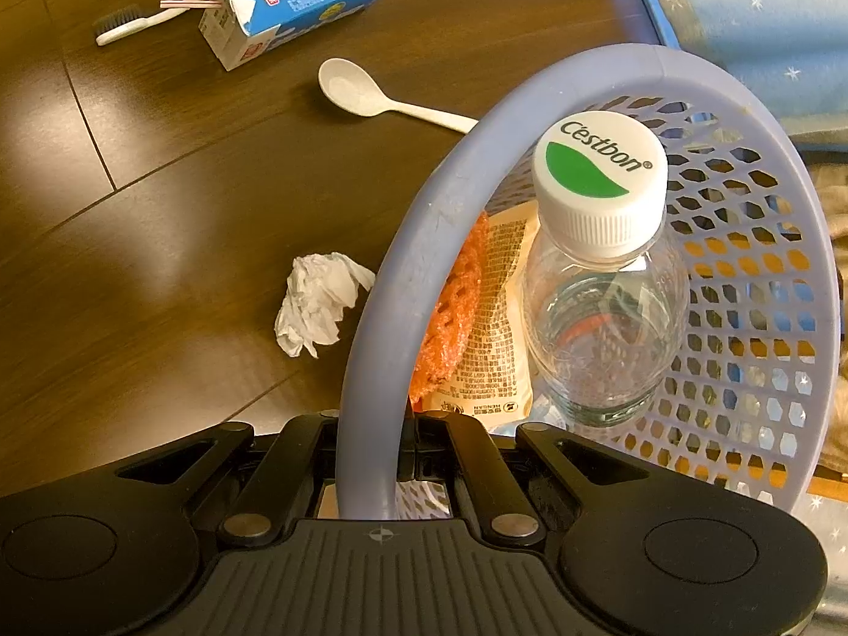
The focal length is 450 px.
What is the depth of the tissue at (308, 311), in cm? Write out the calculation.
Actual size: about 6.0 cm
Edges: (284, 350), (344, 255)
Size in pixels = sqrt((344 - 284)^2 + (350 - 255)^2) = 112 px
Depth = focal length * actual size / size in pixels = 450 * 6.0 / 112 = 24.1 cm
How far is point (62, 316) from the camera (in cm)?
16.9
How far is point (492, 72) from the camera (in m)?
0.32
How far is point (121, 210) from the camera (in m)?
0.18
